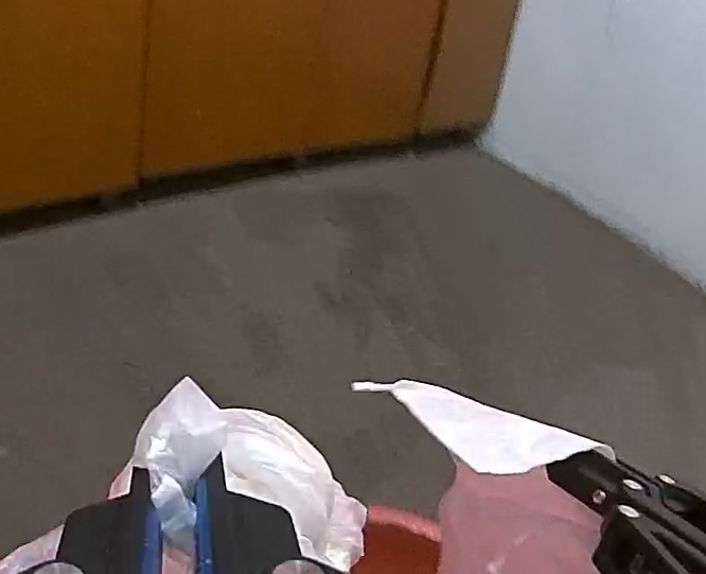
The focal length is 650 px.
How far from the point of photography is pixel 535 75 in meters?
1.793

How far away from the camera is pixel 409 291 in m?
1.249

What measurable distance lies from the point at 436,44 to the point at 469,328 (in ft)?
2.582

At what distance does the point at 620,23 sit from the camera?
155.4 centimetres

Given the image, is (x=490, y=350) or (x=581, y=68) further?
(x=581, y=68)

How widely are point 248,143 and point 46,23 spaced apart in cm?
53.5

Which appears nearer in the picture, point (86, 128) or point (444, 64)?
point (86, 128)

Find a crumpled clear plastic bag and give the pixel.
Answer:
[267, 467]

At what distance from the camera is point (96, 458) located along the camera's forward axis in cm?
77.0

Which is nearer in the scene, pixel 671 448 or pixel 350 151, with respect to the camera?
pixel 671 448

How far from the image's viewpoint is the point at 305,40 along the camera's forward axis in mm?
1308

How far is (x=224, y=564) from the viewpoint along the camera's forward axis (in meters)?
0.081

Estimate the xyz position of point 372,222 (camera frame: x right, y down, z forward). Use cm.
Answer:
(4.5, -14.1, 143.9)

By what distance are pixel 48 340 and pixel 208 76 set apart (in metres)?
0.596

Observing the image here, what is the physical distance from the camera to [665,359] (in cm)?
127.4

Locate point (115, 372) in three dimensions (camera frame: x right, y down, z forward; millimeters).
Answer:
(-343, 127, 901)

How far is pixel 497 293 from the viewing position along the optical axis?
1.316m

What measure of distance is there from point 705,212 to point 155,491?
174.4 cm
